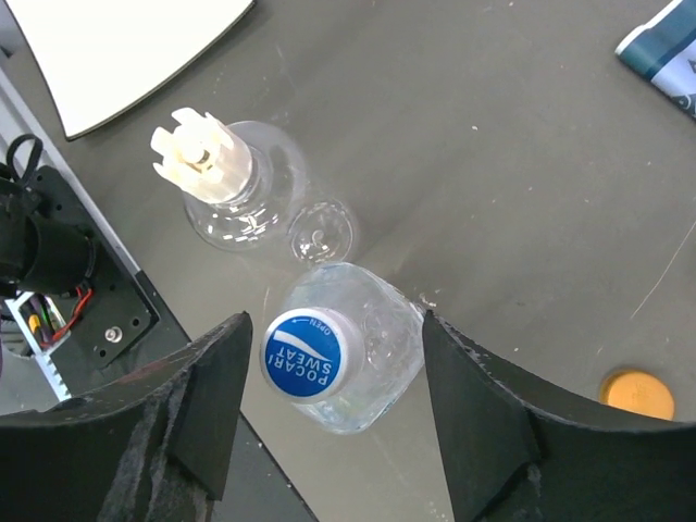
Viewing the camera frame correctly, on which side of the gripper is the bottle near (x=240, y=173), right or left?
left

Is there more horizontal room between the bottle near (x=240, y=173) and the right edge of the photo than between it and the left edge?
yes

